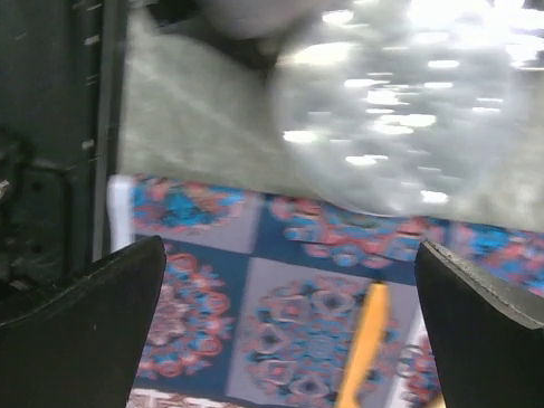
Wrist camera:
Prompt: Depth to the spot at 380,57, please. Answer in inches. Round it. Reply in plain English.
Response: The spot at 380,57 is at a depth of 6in.

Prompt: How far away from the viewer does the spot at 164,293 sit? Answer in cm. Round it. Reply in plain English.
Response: From the viewpoint of this photo, the spot at 164,293 is 29cm away.

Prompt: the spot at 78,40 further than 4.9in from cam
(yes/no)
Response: yes

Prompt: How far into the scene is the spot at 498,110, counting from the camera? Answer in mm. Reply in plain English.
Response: The camera sees the spot at 498,110 at a depth of 143mm.

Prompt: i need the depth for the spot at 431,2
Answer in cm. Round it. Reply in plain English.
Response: The camera sees the spot at 431,2 at a depth of 13cm.

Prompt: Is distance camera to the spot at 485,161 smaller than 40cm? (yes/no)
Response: yes

